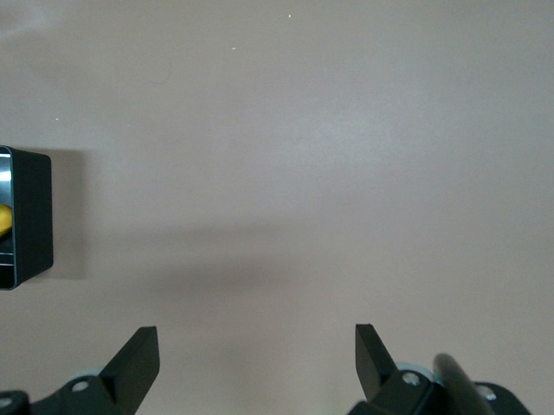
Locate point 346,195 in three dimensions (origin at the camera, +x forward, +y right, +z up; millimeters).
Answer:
(619, 125, 24)

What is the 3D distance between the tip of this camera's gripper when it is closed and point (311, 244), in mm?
474

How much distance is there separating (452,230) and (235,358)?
485 millimetres

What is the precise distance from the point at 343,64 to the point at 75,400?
0.612 meters

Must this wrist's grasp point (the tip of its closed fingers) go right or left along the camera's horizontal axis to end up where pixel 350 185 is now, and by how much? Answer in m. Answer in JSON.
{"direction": "right", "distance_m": 0.141}

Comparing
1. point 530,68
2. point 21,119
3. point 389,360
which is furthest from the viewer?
point 21,119

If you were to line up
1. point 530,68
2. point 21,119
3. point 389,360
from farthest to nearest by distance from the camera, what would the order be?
point 21,119 → point 530,68 → point 389,360

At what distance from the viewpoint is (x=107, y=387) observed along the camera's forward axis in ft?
0.362

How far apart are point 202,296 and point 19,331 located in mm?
392

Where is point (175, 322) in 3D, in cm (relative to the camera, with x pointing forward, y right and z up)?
(66.4, -20.7, -22.7)

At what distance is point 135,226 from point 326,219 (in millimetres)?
367

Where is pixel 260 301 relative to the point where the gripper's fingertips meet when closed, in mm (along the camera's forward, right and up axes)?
(486, -26, -120)

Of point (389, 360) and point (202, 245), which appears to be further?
point (202, 245)

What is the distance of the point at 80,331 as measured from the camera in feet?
2.218

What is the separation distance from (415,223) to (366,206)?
0.096m

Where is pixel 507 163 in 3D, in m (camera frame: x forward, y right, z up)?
(0.598, 0.412, 0.081)

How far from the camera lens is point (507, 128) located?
1.941 feet

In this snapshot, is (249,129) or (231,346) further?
(231,346)

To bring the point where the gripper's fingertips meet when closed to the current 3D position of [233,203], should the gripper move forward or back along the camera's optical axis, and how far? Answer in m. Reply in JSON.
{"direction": "forward", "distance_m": 0.467}

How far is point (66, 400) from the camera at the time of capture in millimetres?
97

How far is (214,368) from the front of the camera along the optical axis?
671 millimetres

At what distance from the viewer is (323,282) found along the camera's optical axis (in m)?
0.640

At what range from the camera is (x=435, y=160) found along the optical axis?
1.982 ft

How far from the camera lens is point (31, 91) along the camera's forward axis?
2.053ft

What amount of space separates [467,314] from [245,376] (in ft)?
1.471

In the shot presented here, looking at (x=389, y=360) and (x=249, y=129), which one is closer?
(x=389, y=360)

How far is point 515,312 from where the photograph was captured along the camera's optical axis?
0.628 meters
